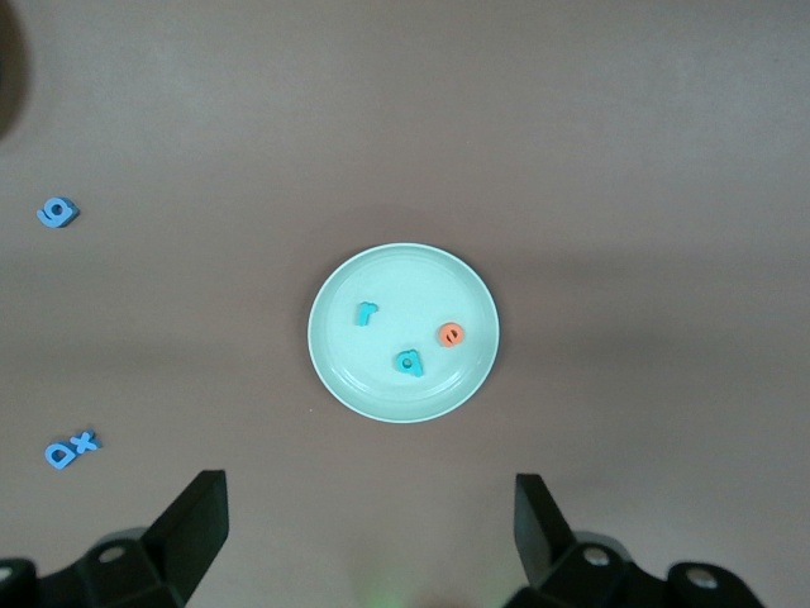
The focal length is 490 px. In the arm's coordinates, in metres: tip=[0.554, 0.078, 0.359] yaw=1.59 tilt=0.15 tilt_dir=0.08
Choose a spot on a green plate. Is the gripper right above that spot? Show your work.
Green plate: pixel (379, 279)
Where the gripper would land: (391, 272)
Gap right in the picture: about -0.013 m
Gap up in the picture: about -0.007 m
Picture right, in the arm's axes = (cos(yaw), sin(yaw)) = (cos(1.59), sin(1.59)) = (-0.019, 1.000)
Picture up, in the arm's axes = (-sin(yaw), cos(yaw)) = (-1.000, -0.019)
Move = gap right * picture right + gap up * picture up = -0.013 * (-0.019, 1.000) + (-0.007) * (-1.000, -0.019) = (0.007, -0.013) m
Goal = tip + move = (0.554, 0.078) + (0.007, -0.013) = (0.561, 0.065) m
Distance to move = sqrt(0.007^2 + (-0.013)^2) = 0.015 m
Lined up (within 0.02 m)? 0.015 < 0.02, so yes
